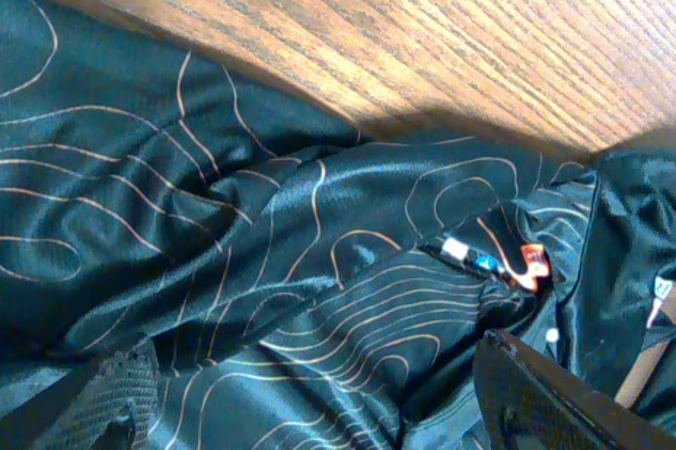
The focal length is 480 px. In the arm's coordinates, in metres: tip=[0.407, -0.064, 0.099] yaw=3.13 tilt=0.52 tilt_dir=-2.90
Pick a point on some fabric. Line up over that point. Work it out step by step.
Fabric: pixel (104, 195)
Going straight down, the gripper lands at: (187, 204)
Gap right in the picture ~ -0.027 m
Gap up in the picture ~ 0.007 m
Picture right, in the arm's axes = (cos(yaw), sin(yaw)) = (cos(3.13), sin(3.13)) = (-1.000, 0.012)
Picture up, in the arm's axes = (-sin(yaw), cos(yaw)) = (-0.012, -1.000)
Move = gap right * picture right + gap up * picture up = -0.027 * (-1.000, 0.012) + 0.007 * (-0.012, -1.000) = (0.027, -0.007) m
Goal = tip + move = (0.407, -0.064) + (0.027, -0.007) = (0.434, -0.071) m
Distance to move = sqrt(0.027**2 + (-0.007)**2) = 0.028 m
Lined up already (within 0.02 m)? 0.028 >= 0.02, so no
